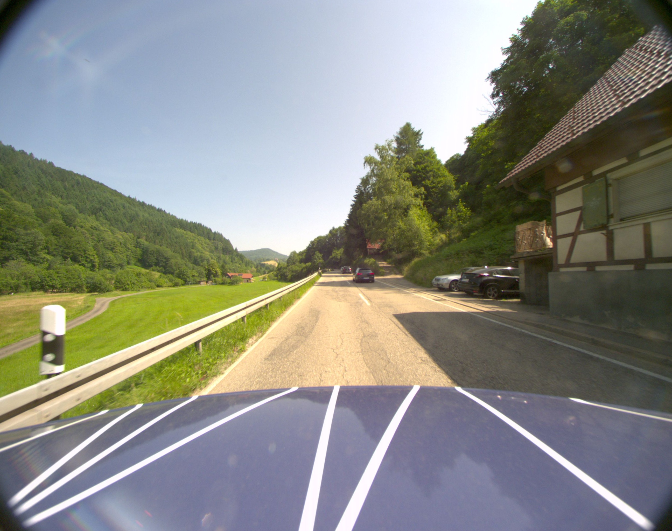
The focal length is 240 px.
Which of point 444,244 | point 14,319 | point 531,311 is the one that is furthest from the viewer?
point 14,319

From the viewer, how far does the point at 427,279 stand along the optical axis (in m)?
18.2

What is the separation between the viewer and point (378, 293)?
582 inches

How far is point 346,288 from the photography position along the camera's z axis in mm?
18451

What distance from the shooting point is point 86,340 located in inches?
1294

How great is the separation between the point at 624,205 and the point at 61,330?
63.7 meters

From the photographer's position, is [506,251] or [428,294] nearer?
[428,294]

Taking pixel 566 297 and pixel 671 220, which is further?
pixel 566 297

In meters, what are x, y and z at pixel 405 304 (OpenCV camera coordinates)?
(3.08, 1.65, 10.71)

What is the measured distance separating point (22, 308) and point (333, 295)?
87.6m

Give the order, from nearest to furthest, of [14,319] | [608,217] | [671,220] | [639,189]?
[671,220]
[639,189]
[608,217]
[14,319]

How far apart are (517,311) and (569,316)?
12.0 ft

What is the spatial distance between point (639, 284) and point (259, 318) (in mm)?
8237

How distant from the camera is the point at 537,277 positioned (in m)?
9.74

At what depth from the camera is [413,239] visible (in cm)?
3559

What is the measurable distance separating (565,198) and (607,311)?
291cm

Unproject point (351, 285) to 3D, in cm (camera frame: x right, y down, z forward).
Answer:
(132, 159, 2122)

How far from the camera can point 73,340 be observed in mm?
33130

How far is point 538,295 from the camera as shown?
9.71 meters

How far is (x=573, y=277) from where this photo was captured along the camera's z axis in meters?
5.84

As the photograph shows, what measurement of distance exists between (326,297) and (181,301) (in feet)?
242

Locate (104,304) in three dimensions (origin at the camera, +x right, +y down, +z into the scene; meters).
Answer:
(-68.27, 10.47, 69.13)

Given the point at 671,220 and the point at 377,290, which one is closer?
the point at 671,220
